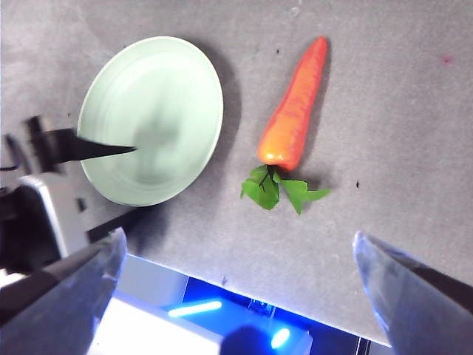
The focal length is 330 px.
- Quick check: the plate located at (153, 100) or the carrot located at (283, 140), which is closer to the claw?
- Should be the carrot.
